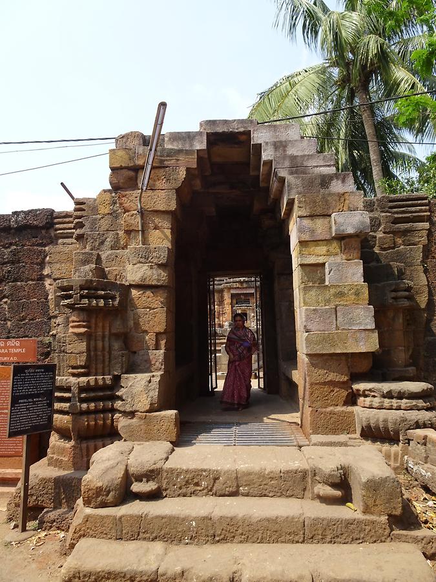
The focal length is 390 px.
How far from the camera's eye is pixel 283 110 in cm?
1301

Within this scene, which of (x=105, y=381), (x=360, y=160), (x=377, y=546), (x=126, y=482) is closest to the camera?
(x=377, y=546)

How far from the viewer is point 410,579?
2488 mm

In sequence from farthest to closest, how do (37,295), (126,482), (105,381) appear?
(37,295), (105,381), (126,482)

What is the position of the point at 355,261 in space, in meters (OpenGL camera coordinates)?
(1.54, 0.33, -4.31)

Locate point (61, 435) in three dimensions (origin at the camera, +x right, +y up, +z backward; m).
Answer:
(-1.78, -1.64, -4.39)

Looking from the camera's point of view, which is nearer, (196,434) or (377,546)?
(377,546)

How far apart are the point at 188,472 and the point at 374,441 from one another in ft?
6.48

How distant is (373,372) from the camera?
454 cm

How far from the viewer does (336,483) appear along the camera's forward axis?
3.22 metres

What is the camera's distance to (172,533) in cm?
306

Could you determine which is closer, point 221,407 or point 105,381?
point 105,381

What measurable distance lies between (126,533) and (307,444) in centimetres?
200

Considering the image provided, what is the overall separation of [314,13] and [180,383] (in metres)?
13.4

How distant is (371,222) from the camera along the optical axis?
5.50 metres

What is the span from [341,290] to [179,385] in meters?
3.07

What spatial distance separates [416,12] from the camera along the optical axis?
7699 millimetres

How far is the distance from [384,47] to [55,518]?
14400 millimetres

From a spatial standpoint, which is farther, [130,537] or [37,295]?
[37,295]

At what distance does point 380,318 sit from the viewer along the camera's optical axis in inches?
191

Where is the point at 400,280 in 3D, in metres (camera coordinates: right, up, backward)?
(2.31, 0.13, -4.87)

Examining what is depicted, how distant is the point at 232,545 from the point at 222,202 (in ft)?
17.2

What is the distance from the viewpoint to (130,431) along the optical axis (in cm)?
418
